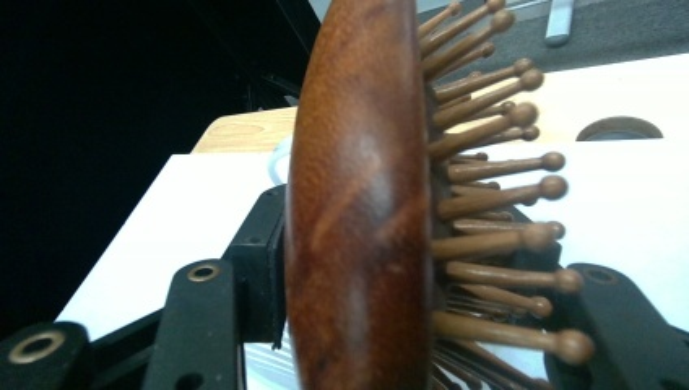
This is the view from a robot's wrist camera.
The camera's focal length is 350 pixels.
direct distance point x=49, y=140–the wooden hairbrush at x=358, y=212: 119.4 cm
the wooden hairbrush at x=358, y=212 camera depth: 5.7 cm
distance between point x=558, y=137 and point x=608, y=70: 7.5 cm
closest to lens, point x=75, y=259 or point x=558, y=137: point x=558, y=137
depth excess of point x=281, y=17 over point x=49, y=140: 42.2 cm
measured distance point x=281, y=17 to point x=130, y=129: 69.9 cm
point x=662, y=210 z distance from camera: 19.7 cm
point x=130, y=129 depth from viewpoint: 108.9 cm
